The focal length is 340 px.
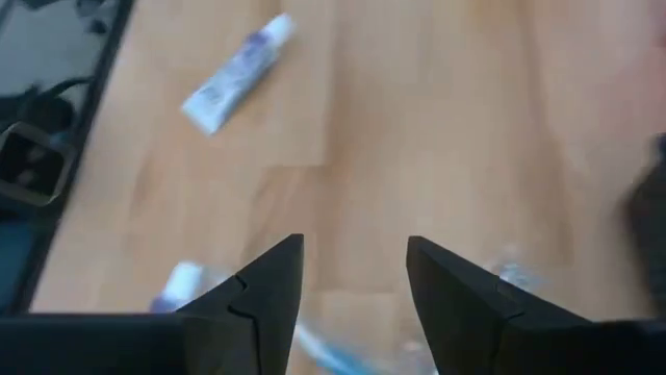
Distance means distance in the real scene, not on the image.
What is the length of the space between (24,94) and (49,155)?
58 mm

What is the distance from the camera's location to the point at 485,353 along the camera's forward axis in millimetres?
63

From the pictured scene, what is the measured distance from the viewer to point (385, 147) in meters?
0.219

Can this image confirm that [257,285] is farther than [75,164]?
No

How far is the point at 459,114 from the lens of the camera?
0.714 ft

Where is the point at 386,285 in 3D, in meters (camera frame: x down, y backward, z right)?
(0.054, -0.190, 0.032)

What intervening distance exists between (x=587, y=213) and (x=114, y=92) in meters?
0.349

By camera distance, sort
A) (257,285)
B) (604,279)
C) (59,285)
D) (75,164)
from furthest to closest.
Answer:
1. (75,164)
2. (59,285)
3. (604,279)
4. (257,285)

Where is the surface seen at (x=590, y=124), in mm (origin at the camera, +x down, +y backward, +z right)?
(-39, -200, 155)

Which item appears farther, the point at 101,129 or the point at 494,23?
the point at 101,129

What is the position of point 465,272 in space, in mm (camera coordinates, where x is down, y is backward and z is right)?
(19, -77, 31)

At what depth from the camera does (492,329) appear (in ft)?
0.197

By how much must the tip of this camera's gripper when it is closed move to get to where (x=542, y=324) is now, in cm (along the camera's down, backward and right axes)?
(0.4, 5.4, 2.5)

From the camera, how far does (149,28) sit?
301mm

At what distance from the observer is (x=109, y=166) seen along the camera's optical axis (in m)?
0.256

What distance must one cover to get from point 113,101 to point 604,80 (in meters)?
0.355

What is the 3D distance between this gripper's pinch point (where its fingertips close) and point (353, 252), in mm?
93

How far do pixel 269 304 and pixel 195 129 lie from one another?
0.216 m

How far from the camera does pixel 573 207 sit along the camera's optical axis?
0.611 feet

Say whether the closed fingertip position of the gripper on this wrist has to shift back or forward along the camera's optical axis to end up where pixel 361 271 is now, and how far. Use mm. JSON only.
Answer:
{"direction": "forward", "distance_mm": 86}

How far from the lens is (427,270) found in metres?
0.088

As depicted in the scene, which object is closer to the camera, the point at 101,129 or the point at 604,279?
the point at 604,279

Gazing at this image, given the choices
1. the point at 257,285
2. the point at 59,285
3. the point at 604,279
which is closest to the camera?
the point at 257,285

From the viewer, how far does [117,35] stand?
305 mm

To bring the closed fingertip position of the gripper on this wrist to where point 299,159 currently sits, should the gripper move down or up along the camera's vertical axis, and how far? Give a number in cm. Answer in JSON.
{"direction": "up", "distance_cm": 3.8}

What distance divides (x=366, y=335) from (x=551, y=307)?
136 mm

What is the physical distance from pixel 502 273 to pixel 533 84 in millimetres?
123
